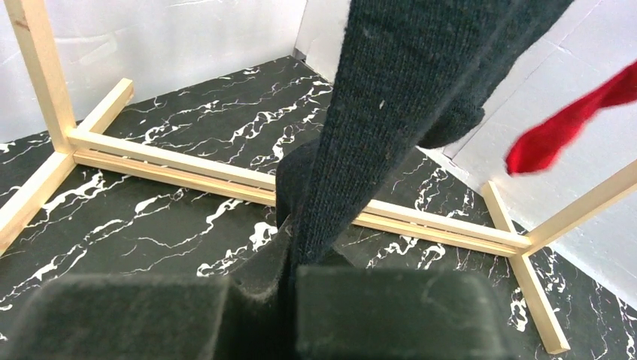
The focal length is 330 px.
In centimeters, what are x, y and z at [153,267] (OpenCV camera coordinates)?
(-15.9, 8.5, 31.1)

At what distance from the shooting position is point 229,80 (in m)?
0.55

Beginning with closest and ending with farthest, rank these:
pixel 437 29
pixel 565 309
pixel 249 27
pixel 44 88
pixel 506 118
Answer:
pixel 437 29, pixel 44 88, pixel 565 309, pixel 506 118, pixel 249 27

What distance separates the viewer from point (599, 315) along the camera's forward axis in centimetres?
46.8

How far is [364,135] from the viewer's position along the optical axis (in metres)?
0.07

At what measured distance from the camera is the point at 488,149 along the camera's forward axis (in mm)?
551

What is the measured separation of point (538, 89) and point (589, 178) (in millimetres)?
155

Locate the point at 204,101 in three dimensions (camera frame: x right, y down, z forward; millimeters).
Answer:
(-171, -117, 489)

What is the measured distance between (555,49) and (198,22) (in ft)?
1.65

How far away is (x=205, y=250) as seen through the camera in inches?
13.35

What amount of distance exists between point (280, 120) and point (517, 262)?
0.41 meters

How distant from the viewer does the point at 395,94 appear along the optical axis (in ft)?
0.23

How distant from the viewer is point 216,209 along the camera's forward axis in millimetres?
375

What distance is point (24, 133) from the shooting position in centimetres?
36.1

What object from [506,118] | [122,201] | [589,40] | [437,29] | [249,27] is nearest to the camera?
[437,29]

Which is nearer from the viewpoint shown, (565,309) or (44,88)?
(44,88)

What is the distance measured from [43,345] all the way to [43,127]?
1.502 ft

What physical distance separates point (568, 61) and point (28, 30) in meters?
0.60

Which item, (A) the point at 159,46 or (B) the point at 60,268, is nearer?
(B) the point at 60,268

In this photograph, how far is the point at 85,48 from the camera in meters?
0.38

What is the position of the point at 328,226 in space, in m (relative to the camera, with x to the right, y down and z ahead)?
(0.003, 0.012, 0.087)

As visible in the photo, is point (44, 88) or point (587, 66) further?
point (587, 66)

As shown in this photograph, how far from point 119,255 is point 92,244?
27mm
